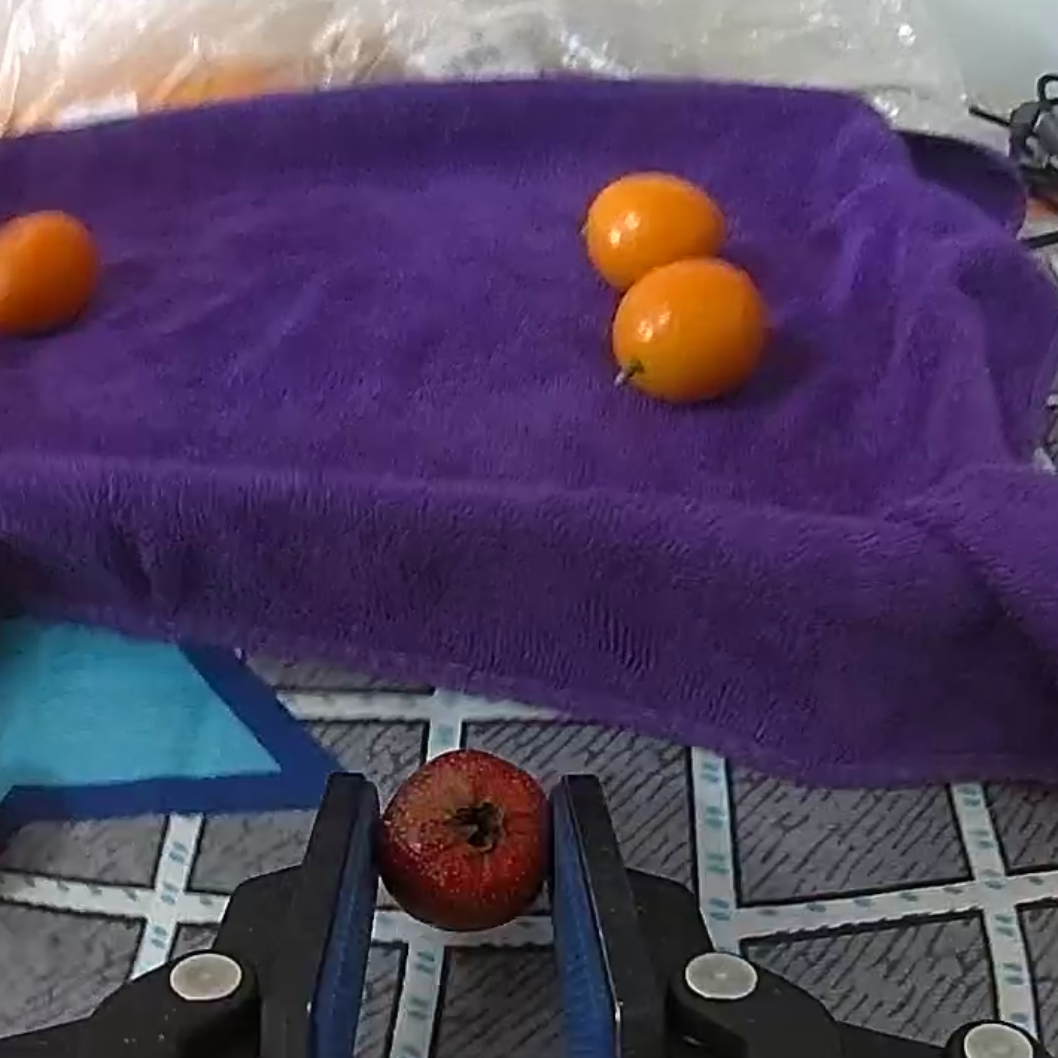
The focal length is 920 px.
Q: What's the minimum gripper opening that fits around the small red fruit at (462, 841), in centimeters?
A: 2.0cm
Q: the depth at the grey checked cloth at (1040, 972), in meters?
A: 0.104m
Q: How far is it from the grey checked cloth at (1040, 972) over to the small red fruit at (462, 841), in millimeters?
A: 87mm
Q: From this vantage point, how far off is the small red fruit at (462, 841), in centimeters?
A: 10.6cm
